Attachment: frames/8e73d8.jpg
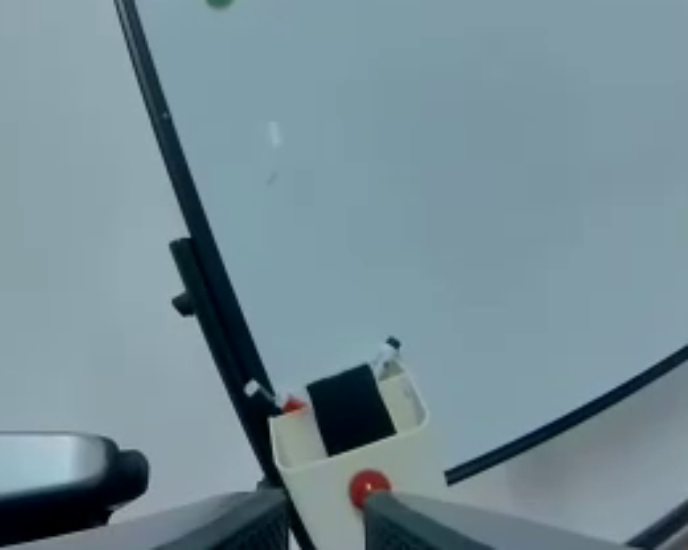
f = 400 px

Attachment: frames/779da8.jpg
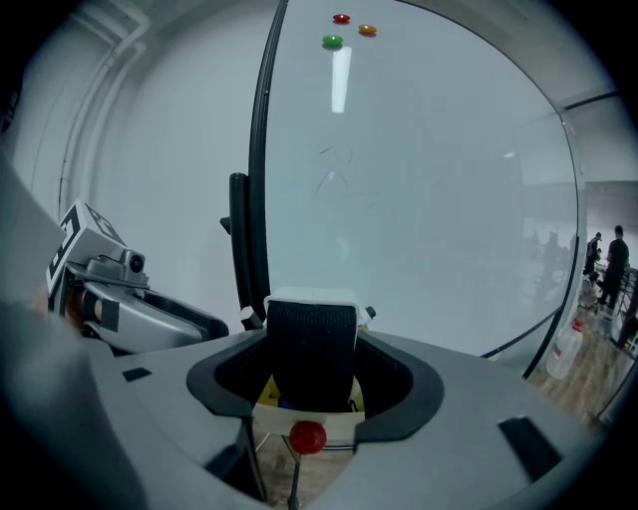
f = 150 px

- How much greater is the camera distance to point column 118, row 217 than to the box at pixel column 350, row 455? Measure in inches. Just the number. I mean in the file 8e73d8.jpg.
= 3.3
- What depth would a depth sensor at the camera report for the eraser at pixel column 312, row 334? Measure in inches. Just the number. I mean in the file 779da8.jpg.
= 3.3
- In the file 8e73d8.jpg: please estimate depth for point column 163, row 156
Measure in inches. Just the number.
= 13.6
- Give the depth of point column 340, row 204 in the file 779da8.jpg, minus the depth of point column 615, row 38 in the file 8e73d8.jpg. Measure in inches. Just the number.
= -9.1
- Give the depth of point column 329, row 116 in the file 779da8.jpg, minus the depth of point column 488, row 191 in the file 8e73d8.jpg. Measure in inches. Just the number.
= -9.5
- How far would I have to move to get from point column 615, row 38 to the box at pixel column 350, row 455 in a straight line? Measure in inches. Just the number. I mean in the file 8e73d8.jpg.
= 20.9
